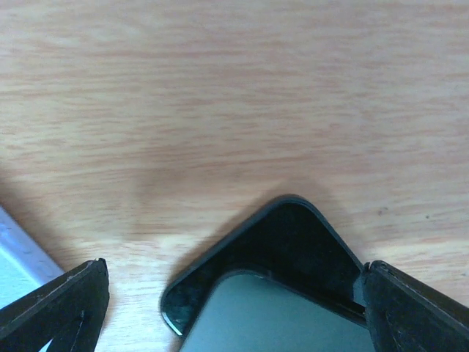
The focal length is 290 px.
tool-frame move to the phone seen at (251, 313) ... Right 0.6 centimetres / down 1.8 centimetres / forward 0.0 centimetres
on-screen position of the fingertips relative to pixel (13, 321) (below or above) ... Above
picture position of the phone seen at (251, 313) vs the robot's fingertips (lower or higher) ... Lower
